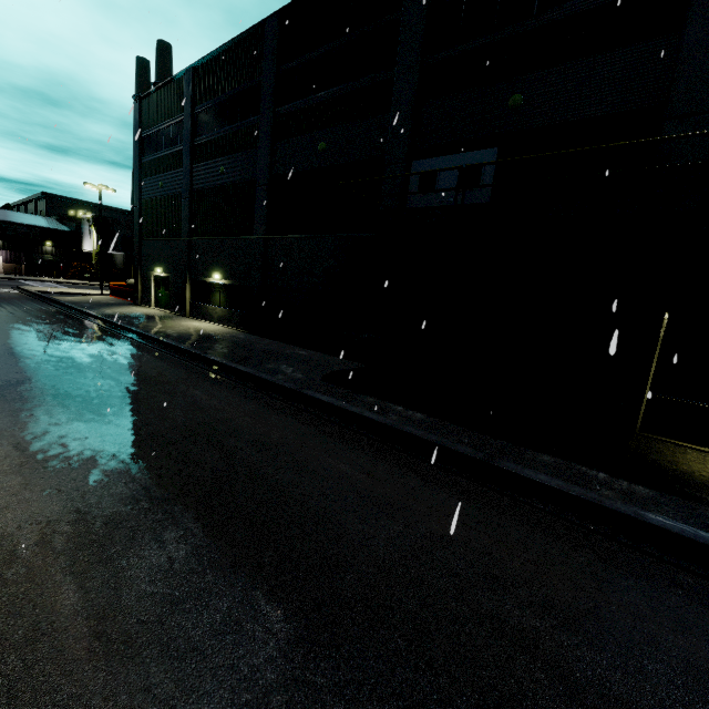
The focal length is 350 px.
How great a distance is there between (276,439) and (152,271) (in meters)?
25.7

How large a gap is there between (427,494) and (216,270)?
19.8m

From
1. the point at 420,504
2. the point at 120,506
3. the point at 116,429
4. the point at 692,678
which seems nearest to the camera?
the point at 692,678

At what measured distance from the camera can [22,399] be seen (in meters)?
7.48

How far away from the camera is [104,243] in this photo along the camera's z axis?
54.5 metres

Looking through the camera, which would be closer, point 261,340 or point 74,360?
point 74,360

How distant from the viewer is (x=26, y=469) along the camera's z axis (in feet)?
16.5

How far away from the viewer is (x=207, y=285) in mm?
22359

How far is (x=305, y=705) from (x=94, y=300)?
35247mm

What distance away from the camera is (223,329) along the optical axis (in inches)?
790

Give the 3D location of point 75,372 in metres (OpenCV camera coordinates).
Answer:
(-7.60, 0.50, 9.67)

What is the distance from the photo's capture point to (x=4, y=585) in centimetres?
323

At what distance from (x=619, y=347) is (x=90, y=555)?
446 inches

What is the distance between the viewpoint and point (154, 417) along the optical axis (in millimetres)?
7297

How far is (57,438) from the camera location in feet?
19.7

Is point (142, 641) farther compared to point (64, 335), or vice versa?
point (64, 335)

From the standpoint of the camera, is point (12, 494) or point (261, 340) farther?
point (261, 340)

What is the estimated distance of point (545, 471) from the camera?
23.5 ft

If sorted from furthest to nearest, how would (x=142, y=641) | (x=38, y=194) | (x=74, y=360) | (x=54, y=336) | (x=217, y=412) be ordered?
(x=38, y=194) > (x=54, y=336) > (x=74, y=360) > (x=217, y=412) > (x=142, y=641)

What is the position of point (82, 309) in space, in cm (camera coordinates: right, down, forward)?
(-1588, -262, 2070)

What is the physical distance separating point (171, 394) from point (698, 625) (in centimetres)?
967

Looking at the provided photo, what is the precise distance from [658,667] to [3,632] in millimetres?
5501

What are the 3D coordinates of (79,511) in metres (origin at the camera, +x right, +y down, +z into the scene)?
(-3.33, 1.90, 4.29)
